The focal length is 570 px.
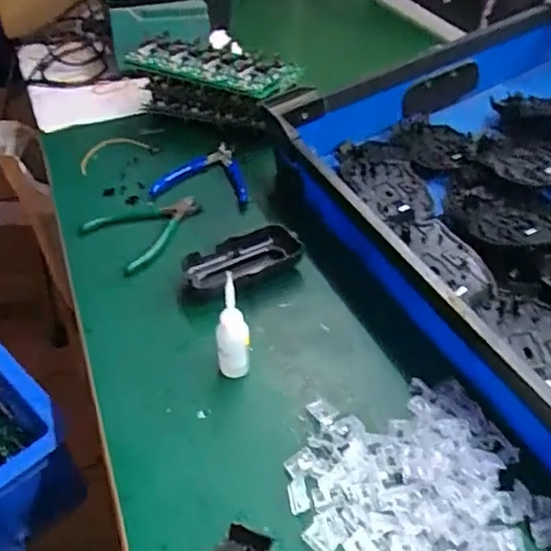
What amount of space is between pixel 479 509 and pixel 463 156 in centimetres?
37.8

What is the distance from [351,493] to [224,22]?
95.9cm

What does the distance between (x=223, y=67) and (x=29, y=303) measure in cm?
82.7

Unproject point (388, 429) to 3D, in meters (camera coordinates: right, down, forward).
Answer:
(0.082, 0.112, 0.414)

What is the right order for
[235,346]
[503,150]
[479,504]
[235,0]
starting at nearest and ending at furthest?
1. [479,504]
2. [235,346]
3. [503,150]
4. [235,0]

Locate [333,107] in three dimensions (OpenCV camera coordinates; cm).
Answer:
(6.3, -18.4, 62.0)

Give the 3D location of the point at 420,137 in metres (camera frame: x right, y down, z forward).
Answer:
(0.166, -0.157, 0.651)

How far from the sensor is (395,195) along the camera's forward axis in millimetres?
585

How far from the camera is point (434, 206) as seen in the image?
557 millimetres

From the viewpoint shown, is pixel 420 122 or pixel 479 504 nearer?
pixel 479 504

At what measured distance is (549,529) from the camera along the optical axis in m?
0.356

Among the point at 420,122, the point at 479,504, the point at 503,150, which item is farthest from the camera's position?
the point at 420,122

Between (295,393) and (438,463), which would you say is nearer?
(438,463)

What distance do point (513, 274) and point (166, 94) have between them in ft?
1.596

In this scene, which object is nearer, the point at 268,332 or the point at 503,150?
the point at 268,332

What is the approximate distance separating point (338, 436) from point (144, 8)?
68.4 cm

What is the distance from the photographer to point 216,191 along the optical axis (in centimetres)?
63.8

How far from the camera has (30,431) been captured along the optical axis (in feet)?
2.053

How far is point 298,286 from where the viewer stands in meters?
0.523

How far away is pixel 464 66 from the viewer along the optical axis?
673mm

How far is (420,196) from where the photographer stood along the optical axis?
0.569m

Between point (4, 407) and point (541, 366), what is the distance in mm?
566

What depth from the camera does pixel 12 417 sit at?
64.3cm
